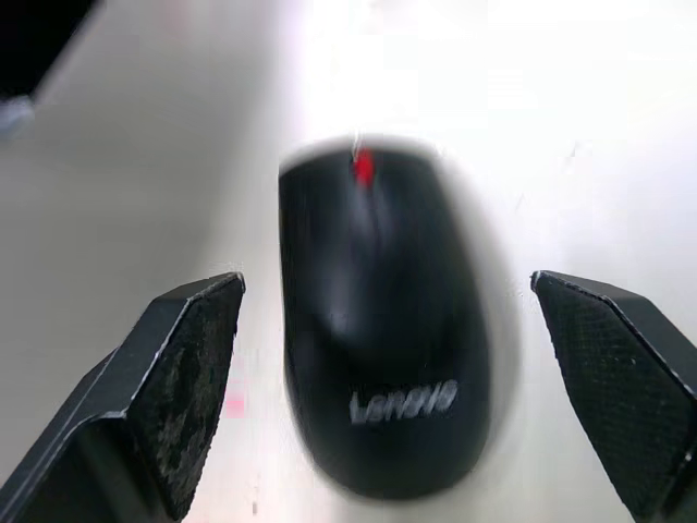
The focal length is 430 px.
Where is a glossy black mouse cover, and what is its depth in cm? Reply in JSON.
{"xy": [381, 403], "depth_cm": 10.8}
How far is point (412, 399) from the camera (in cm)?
10.8
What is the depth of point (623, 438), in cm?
6.9
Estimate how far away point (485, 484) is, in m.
0.12
